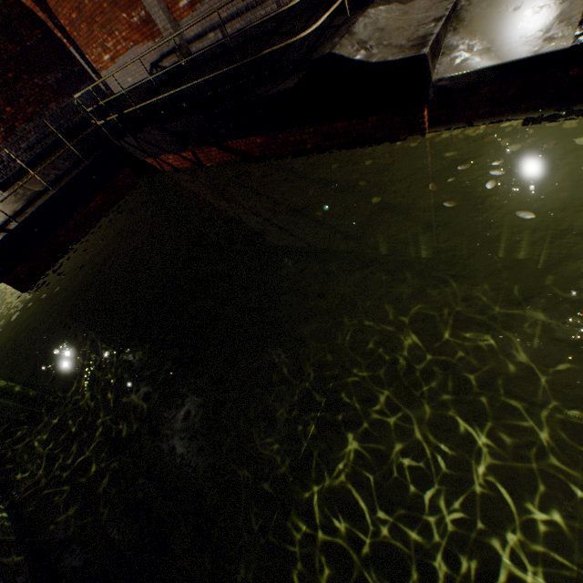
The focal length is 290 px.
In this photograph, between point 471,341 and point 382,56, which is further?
point 471,341

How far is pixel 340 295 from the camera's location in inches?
317

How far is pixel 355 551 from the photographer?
5.23 metres

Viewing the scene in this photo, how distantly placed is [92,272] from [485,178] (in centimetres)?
1049

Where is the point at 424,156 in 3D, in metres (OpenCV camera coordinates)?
(2.28, -2.31, 4.98)

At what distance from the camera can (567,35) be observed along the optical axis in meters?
3.40

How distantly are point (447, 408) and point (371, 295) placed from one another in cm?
304

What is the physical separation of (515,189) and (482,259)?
178 centimetres

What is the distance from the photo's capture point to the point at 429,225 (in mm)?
6125

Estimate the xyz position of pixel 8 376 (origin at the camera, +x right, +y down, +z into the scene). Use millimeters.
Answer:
(-9233, 2780, 9516)

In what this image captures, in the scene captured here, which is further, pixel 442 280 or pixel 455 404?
pixel 442 280

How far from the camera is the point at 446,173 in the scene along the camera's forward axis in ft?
17.2

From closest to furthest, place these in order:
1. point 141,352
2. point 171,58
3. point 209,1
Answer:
point 209,1, point 171,58, point 141,352

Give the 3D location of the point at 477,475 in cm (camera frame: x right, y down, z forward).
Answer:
(330, 327, 517)

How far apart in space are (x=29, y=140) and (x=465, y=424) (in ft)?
46.2

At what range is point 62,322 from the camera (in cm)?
1324

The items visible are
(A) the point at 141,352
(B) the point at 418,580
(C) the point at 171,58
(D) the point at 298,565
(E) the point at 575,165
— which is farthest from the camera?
(A) the point at 141,352

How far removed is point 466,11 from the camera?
14.3 ft

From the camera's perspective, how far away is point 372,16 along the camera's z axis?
4.77 m

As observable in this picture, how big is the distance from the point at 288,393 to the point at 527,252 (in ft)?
20.1

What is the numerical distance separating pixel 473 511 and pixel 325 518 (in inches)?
103

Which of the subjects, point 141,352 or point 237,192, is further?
point 141,352

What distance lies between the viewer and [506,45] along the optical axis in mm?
3760
